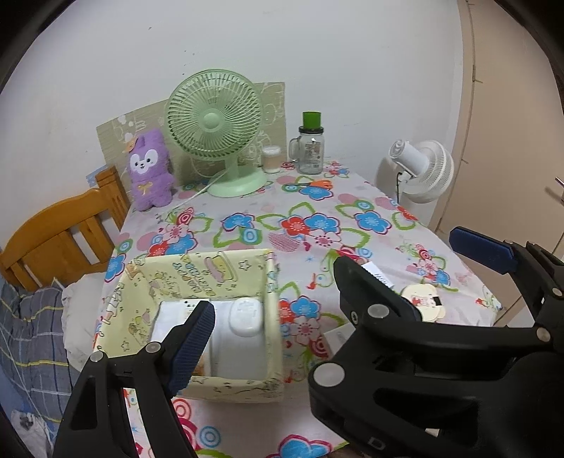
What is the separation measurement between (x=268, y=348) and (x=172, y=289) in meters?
0.179

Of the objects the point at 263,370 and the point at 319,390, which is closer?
the point at 319,390

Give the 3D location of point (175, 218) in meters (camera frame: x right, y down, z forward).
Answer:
(-0.266, -0.068, 0.479)

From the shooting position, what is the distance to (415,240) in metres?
0.388

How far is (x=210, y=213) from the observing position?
484mm

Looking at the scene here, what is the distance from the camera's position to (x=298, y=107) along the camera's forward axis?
1.969 feet

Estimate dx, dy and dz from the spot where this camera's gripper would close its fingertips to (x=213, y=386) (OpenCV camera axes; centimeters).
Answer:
(-5.3, 7.1, 0.2)

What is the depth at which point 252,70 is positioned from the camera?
0.474 m

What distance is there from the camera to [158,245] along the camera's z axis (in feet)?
1.338

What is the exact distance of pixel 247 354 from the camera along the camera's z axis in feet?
0.779

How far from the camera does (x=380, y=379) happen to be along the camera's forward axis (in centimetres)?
4.0

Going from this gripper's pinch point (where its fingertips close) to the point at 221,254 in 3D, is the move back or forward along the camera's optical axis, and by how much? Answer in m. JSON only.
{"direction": "forward", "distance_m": 0.112}

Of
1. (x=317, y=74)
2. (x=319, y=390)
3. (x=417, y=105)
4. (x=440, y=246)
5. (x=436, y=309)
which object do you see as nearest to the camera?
(x=319, y=390)

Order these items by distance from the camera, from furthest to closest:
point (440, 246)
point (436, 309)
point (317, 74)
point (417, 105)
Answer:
1. point (417, 105)
2. point (317, 74)
3. point (440, 246)
4. point (436, 309)

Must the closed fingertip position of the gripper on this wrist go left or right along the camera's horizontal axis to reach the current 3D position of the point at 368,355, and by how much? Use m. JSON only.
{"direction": "right", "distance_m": 0.023}

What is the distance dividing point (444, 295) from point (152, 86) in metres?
0.829

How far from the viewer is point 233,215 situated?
0.476 m

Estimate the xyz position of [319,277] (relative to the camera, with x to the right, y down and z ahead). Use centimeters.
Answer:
(5.6, 4.8, 33.4)

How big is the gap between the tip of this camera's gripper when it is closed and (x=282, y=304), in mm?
178

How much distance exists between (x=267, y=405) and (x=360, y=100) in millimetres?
896

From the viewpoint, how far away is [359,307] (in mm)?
73

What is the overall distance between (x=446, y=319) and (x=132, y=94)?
0.875 meters

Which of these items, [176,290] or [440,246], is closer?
[176,290]

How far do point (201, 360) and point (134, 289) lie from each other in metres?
0.127

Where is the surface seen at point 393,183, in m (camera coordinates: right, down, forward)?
(0.555, -0.316, 0.966)

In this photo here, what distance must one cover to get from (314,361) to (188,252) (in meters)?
0.297

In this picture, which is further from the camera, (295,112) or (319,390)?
(295,112)
